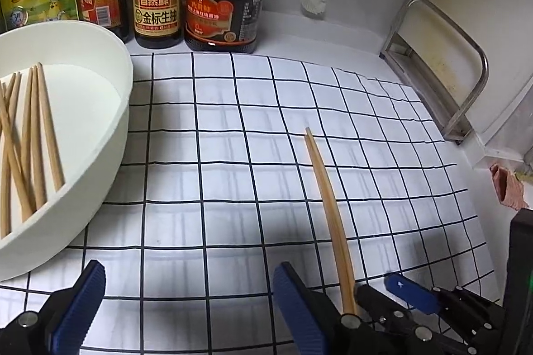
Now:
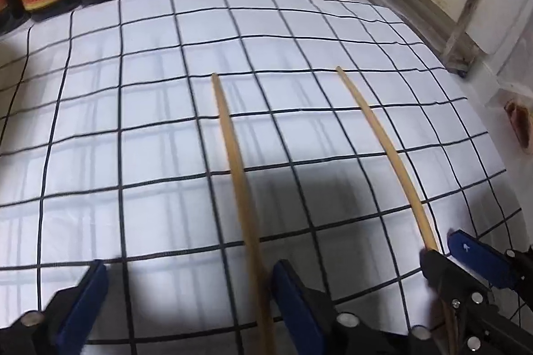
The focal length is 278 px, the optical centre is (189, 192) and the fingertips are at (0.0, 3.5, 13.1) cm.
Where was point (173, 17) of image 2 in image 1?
[273, 82]
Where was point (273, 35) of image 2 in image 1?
[336, 110]
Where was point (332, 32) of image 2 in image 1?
[372, 109]
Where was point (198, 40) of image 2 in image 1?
[290, 104]
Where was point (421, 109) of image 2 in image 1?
[422, 171]
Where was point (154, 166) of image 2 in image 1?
[276, 191]
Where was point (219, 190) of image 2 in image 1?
[313, 211]
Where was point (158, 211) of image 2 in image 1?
[282, 220]
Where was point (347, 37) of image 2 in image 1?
[381, 114]
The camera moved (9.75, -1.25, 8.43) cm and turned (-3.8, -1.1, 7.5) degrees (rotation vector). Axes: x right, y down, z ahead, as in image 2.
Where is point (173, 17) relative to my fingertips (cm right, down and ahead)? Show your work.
Match in image 1: (273, 82)
Lens distortion: too large to triangulate
Estimated depth ≈ 20.1 cm
Right of the camera ≈ -1.3 cm
Down from the camera ≈ -14.8 cm
Offset = (right, down, depth) - fingertips = (-1.3, -14.8, 20.1) - (0.0, 3.5, 13.1) = (-1.3, -18.3, 7.0) cm
If I closed now, would that point be between the fingertips? no
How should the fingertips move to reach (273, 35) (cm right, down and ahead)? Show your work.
Match in image 1: (336, 110)
Lens distortion: too large to triangulate
Estimated depth ≈ 19.2 cm
Right of the camera ≈ 6.8 cm
Down from the camera ≈ -12.7 cm
Offset = (right, down, depth) - fingertips = (6.8, -12.7, 19.2) - (0.0, 3.5, 13.1) = (6.8, -16.2, 6.1) cm
If I closed now, would that point be between the fingertips? no
